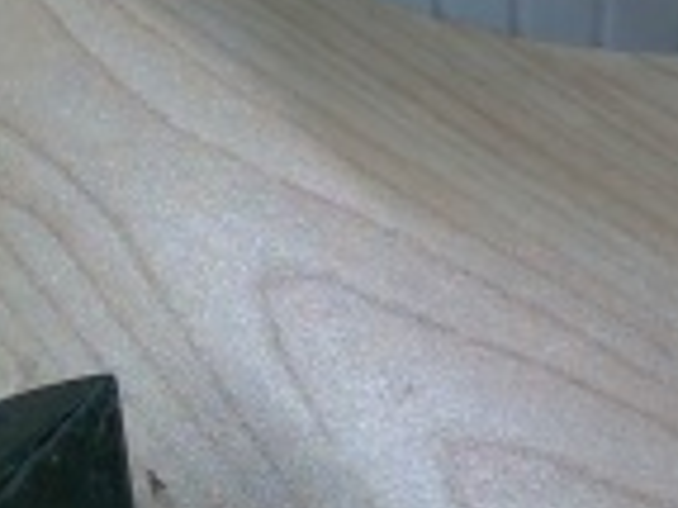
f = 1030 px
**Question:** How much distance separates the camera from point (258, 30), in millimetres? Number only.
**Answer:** 135

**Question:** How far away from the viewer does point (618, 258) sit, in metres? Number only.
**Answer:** 0.108

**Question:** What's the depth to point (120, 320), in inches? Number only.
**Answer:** 4.5

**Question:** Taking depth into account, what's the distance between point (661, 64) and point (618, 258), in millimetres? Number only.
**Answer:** 28

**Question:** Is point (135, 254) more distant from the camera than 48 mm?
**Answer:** yes

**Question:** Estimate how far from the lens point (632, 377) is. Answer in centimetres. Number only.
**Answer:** 10.1

